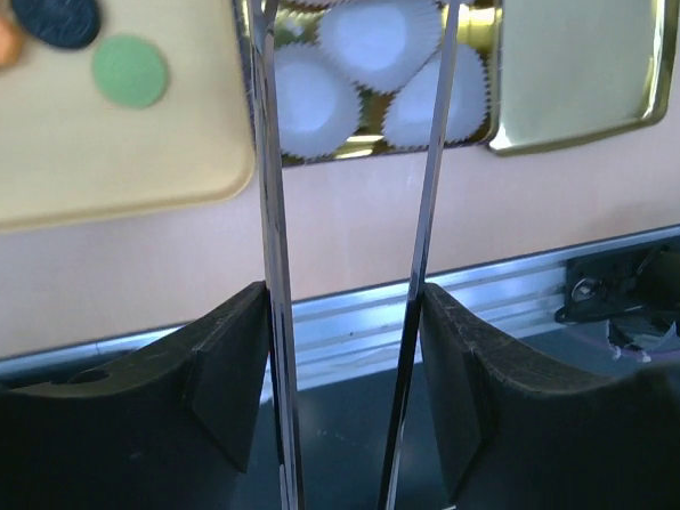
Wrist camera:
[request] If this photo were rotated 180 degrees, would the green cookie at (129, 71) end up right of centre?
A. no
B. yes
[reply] B
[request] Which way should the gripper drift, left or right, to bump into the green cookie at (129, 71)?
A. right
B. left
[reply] B
